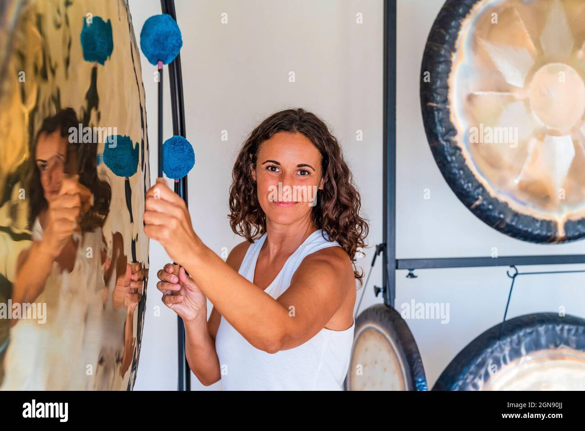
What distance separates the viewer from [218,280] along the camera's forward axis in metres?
0.69

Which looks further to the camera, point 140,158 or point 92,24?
point 140,158

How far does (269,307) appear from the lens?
74cm

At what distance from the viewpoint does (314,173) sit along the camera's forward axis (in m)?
1.15

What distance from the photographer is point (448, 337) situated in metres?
2.09

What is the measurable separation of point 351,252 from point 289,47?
100 cm

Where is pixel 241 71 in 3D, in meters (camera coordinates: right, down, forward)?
(-0.18, -0.52, 1.84)

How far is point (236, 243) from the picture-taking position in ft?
6.08

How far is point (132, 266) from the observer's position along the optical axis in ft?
3.24

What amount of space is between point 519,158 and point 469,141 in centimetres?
20

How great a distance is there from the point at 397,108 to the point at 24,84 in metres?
1.60

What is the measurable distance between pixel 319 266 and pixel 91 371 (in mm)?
420

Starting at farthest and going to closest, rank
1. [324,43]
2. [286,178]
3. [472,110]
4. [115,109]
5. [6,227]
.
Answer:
[324,43]
[472,110]
[286,178]
[115,109]
[6,227]

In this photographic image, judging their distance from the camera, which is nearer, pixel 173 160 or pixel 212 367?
pixel 173 160

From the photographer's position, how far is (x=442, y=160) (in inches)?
59.1

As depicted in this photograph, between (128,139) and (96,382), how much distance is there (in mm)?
408

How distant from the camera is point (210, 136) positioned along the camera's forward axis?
6.04 feet

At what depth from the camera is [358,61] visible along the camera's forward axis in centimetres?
192

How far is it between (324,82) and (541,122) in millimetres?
751

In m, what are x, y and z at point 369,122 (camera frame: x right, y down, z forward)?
(0.29, -0.35, 1.94)

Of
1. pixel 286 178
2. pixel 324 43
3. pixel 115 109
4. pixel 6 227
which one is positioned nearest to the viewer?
pixel 6 227

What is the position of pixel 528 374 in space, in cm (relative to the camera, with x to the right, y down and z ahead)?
(61, 41, 132)
